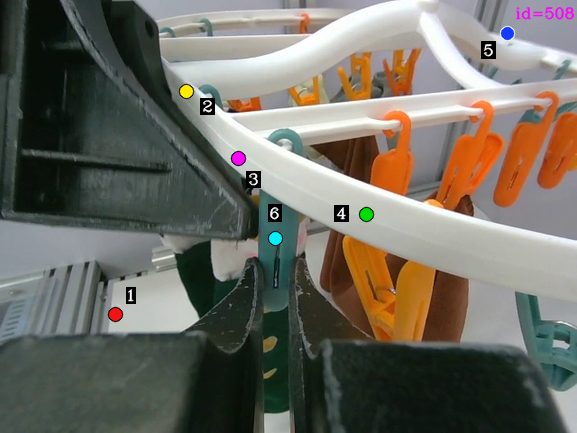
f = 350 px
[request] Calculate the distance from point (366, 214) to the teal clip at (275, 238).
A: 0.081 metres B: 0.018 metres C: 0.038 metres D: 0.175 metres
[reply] C: 0.038 metres
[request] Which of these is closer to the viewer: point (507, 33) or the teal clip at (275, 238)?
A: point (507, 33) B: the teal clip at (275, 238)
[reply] B: the teal clip at (275, 238)
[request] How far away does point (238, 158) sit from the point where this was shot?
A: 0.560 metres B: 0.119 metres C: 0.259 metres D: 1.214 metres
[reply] B: 0.119 metres
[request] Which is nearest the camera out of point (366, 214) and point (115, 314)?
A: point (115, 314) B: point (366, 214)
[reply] B: point (366, 214)
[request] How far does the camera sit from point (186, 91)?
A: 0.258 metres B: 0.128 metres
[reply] B: 0.128 metres
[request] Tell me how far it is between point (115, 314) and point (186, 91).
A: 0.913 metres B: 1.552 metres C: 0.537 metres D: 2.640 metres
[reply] C: 0.537 metres
